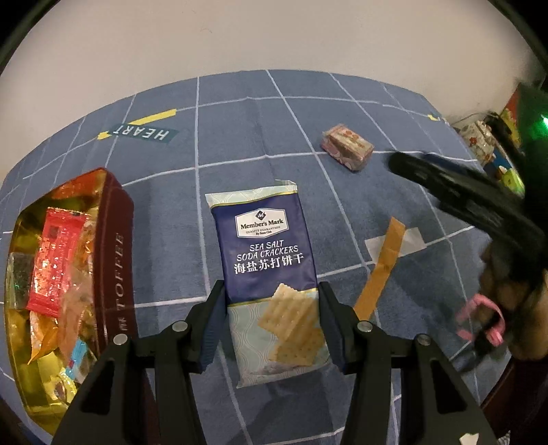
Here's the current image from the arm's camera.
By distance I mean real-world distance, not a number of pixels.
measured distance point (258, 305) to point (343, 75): 45.3 centimeters
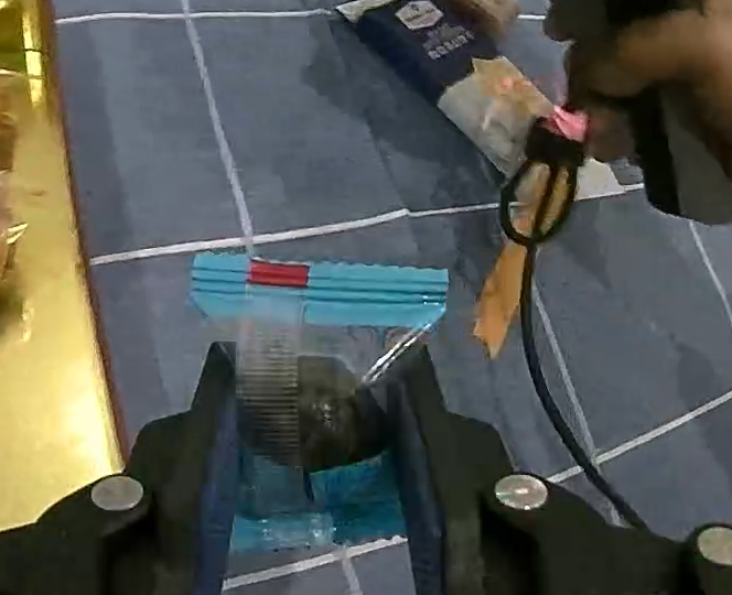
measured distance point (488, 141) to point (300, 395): 23.6 centimeters
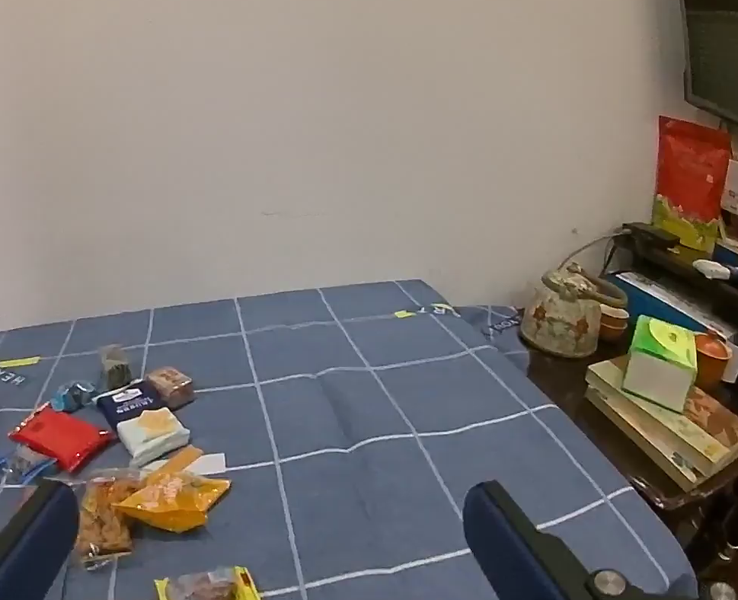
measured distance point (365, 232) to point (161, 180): 31.2 centimeters
